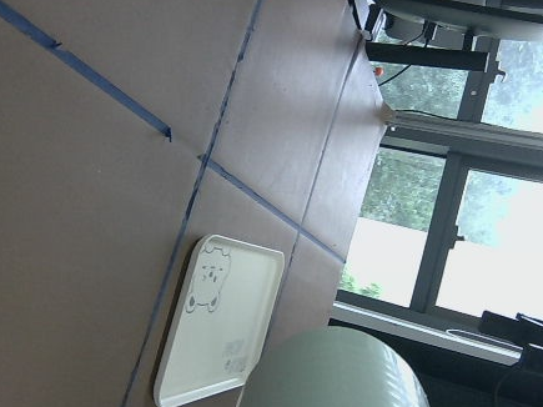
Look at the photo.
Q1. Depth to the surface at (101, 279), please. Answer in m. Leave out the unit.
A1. 0.567

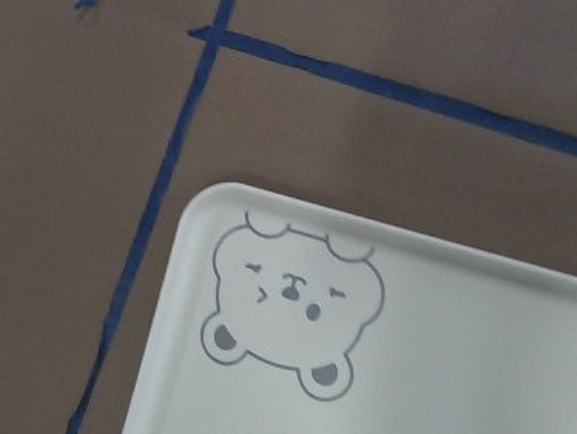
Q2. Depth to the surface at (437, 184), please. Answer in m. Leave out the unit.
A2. 0.394

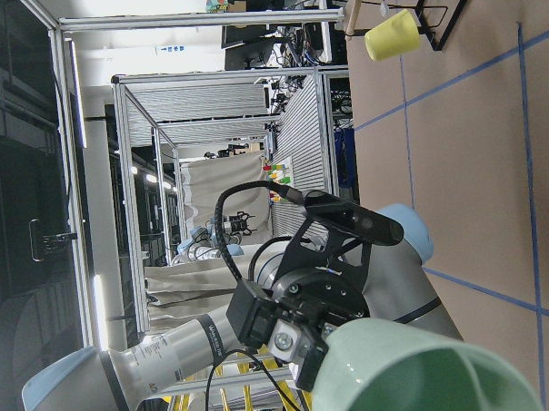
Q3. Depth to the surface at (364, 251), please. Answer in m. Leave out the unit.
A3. 0.373

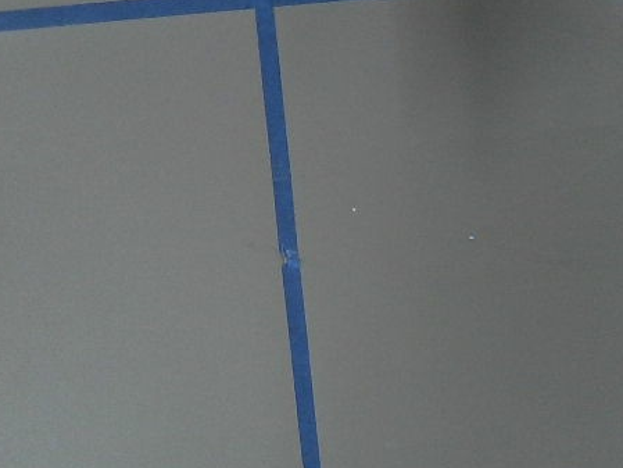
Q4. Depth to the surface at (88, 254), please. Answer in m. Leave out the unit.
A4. 0.343

